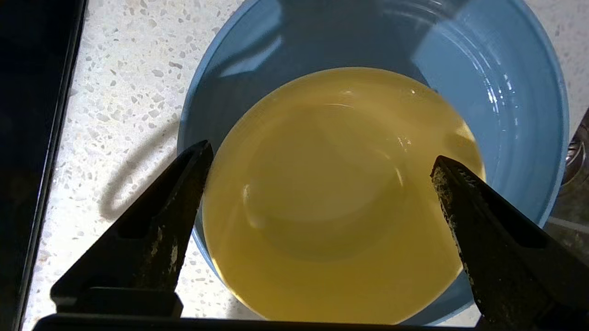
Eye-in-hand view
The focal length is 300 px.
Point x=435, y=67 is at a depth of 6.6 inches.
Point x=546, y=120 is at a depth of 6.5 inches.
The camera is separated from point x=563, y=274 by 2.7 inches.
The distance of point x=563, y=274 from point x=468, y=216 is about 1.1 inches.
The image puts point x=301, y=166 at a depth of 5.8 inches.
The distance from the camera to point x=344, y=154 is 5.9 inches.
